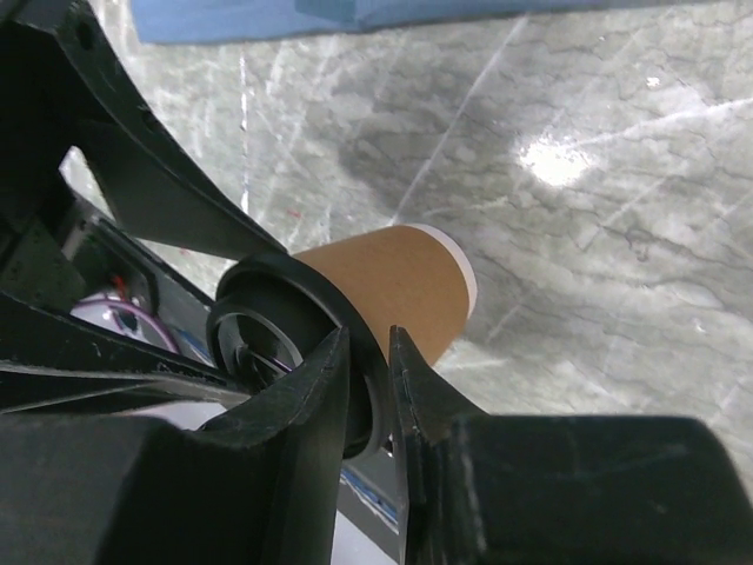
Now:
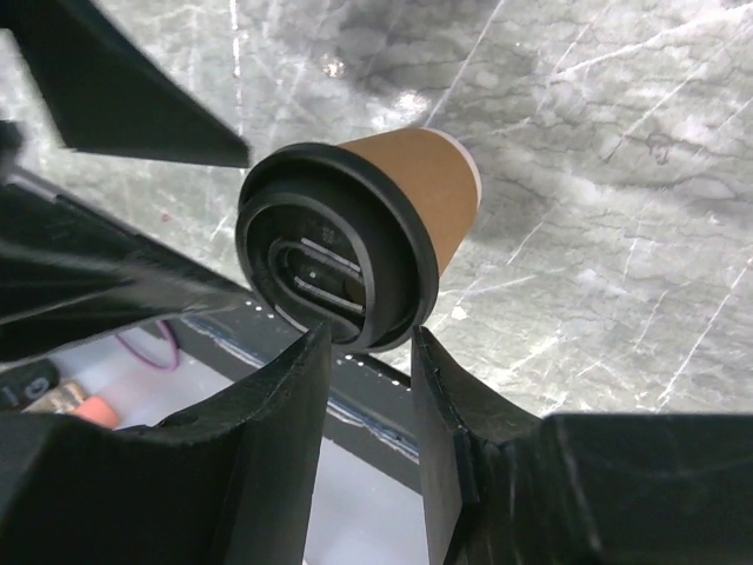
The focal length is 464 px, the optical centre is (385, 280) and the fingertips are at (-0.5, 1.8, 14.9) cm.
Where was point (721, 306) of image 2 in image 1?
[711, 424]
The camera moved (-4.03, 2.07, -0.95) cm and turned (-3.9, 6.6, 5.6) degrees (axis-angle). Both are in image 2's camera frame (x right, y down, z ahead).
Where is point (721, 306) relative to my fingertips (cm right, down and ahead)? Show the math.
Same point in image 1: (711, 424)
Lens distortion: small
Without the rotation = (711, 424) rotated by (3.9, -6.6, -5.6) degrees = (642, 354)
Parallax in x = 642 - 721 = -79 px
Pixels from centre = 642 - 385 = 257 px
Depth = (focal length × move right - pixels from centre × move ahead) / parallax = (464 × (-4.03) - 257 × (-0.95)) / (-79) = (-1869.92 - (-244.15)) / (-79) = -1625.77 / (-79) = 20.6 cm
Right of the camera ≈ 15.2 cm
Down from the camera ≈ 1.2 cm
From the fingertips = (right, down, depth) - fingertips = (15.2, 1.2, 20.6) - (-0.5, 1.8, 14.9) = (15.7, -0.6, 5.7) cm
Is that point where the fingertips would close? no
